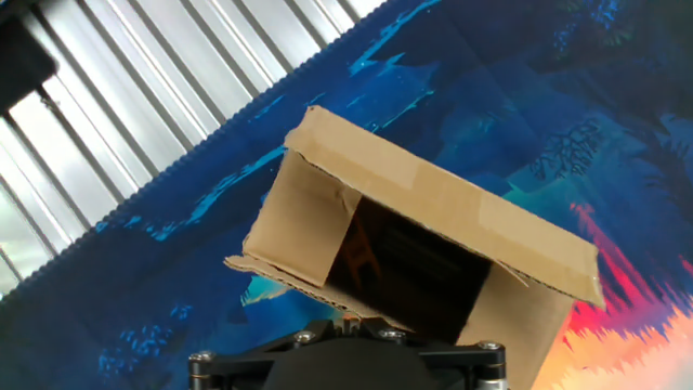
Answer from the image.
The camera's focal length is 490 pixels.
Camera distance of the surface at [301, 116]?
approximately 18.2in
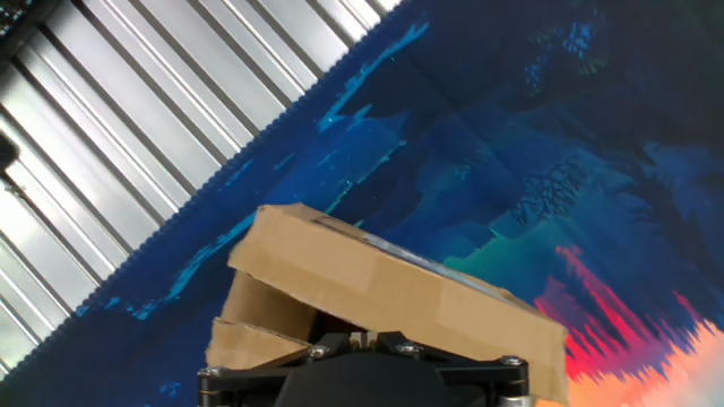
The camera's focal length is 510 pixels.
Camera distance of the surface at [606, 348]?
approximately 18.2in
